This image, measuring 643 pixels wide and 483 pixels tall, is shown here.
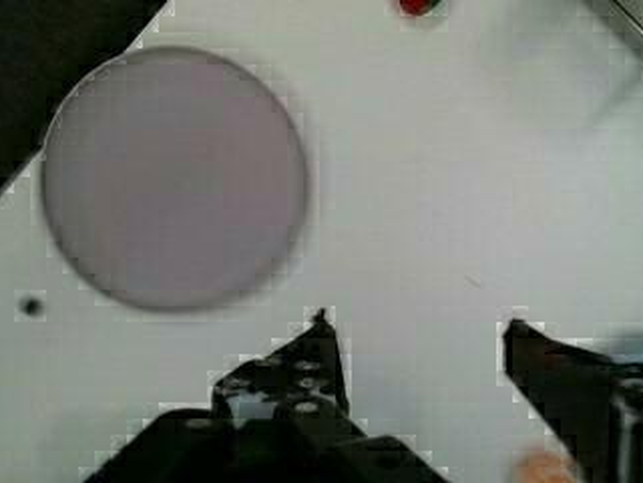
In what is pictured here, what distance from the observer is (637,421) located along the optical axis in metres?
0.119

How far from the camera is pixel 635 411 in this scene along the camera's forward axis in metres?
0.120

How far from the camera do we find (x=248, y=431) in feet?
0.361

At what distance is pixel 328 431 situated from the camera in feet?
0.333

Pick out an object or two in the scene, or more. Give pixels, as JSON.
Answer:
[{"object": "white table", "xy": [431, 202]}]

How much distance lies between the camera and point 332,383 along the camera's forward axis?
0.123 meters

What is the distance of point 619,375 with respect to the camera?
0.131 m

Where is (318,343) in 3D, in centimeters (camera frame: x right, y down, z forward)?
(-0.1, 2.4, 14.5)

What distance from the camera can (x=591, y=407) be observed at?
0.136 metres

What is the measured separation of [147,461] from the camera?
0.093 m

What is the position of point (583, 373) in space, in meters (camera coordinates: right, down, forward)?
(0.058, 0.029, 0.140)

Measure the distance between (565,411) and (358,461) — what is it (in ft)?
0.274
